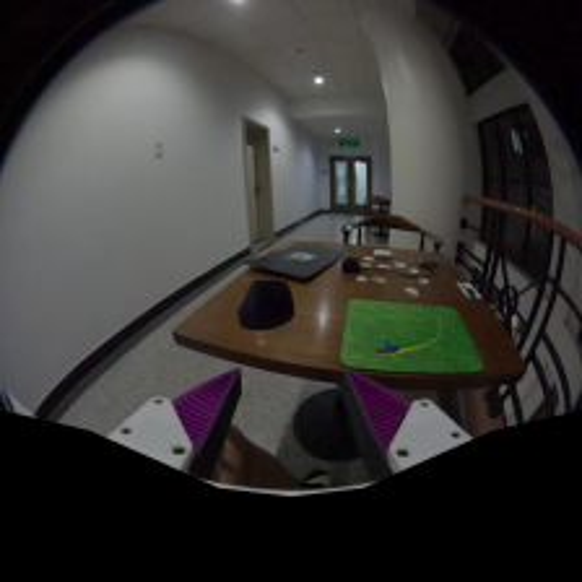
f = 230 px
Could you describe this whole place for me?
A wooden table stands in a dim hallway with pale walls, with a railing along the right side. On it are a flat dark item, a black rounded object, a bright rectangular mat and a scatter of small pieces. Two gripper fingers with purple ridged pads reach in from the bottom of the view.
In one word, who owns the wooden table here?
Unknown
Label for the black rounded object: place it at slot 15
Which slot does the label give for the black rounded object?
Slot 15
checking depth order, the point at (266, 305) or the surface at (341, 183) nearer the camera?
The point at (266, 305).
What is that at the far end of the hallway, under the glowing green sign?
A double door with glass panes
